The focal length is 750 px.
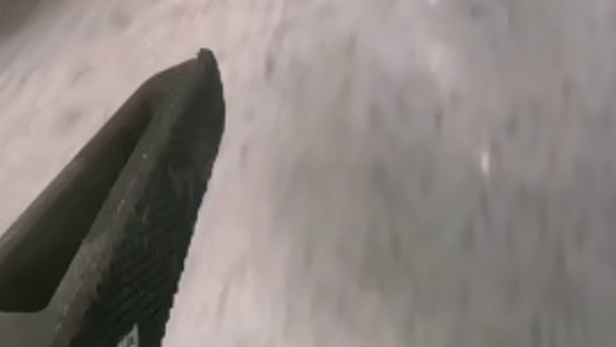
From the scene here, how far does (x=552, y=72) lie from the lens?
20.3 cm

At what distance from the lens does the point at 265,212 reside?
20.3 centimetres

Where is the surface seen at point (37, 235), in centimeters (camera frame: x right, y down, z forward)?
(-3.0, 0.7, 9.0)

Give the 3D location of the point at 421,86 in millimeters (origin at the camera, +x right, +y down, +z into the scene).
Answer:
(32, -24, 206)

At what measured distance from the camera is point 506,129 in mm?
201

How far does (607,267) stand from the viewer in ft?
0.630

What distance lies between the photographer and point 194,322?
0.199 m

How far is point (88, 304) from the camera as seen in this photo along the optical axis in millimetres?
83

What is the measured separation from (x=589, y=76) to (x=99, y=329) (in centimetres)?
16.1

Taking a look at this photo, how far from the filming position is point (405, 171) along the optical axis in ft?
0.661

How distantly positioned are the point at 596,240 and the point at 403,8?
8.4 centimetres

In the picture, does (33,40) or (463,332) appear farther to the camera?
(33,40)

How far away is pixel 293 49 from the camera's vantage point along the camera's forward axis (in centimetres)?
21.1

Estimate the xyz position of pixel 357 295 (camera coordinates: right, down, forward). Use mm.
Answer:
(14, 31, 197)

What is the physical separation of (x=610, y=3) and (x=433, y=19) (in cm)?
5.3

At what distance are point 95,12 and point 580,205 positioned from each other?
0.475ft

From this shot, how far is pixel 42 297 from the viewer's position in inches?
3.48

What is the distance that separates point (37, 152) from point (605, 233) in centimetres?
15.3
